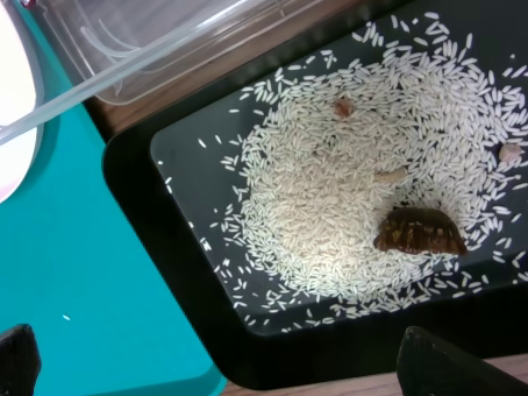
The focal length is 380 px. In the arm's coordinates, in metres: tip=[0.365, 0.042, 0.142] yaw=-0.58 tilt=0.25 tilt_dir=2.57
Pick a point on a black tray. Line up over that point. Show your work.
Black tray: at (507, 320)
Going straight down, the gripper lands at: (278, 169)
Error right in the picture ~ 0.136 m
Error up in the picture ~ -0.074 m
Picture right, in the arm's axes = (cos(yaw), sin(yaw)) = (cos(-0.58), sin(-0.58)) = (0.836, -0.548)
Picture up, in the arm's axes = (-sin(yaw), cos(yaw)) = (0.548, 0.836)
Move = error right * picture right + error up * picture up = 0.136 * (0.836, -0.548) + (-0.074) * (0.548, 0.836) = (0.073, -0.136) m
New position = tip + move = (0.365, 0.042) + (0.073, -0.136) = (0.438, -0.094) m
Length of the move = sqrt(0.073**2 + (-0.136)**2) = 0.154 m
Lined up already (within 0.02 m)? 0.154 >= 0.02, so no
